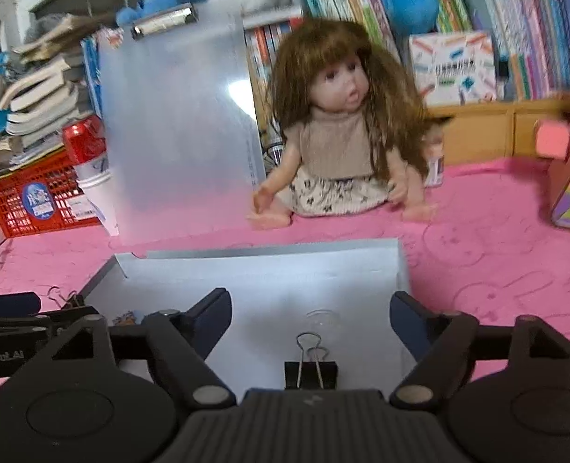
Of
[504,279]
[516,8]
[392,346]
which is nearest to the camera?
[392,346]

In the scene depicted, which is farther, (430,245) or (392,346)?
(430,245)

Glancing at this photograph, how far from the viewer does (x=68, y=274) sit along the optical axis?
16.51 inches

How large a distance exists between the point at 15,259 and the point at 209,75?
0.488 m

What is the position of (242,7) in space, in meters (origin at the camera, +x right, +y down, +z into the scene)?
(-0.064, -0.307, 0.408)

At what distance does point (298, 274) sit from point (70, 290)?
29.9cm

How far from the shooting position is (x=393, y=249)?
0.285 m

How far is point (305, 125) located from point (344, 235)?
0.137 meters

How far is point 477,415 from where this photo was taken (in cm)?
4.7

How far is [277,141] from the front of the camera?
444mm

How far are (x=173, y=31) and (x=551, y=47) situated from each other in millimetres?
565

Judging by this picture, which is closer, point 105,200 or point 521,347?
point 521,347

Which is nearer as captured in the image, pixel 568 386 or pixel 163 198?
pixel 568 386

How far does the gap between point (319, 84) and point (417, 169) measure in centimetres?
14.8

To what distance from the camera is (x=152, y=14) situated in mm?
423

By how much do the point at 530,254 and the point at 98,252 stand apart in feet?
1.770

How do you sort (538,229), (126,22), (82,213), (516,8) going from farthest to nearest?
1. (82,213)
2. (126,22)
3. (516,8)
4. (538,229)

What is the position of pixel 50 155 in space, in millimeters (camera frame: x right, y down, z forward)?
(-403, -122, 487)

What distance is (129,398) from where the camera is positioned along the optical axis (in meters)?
0.054

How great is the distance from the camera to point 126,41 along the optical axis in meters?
0.419

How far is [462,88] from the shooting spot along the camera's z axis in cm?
39.9

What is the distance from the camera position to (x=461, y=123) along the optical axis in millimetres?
412

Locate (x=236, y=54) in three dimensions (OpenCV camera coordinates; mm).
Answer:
(-69, -235, 420)
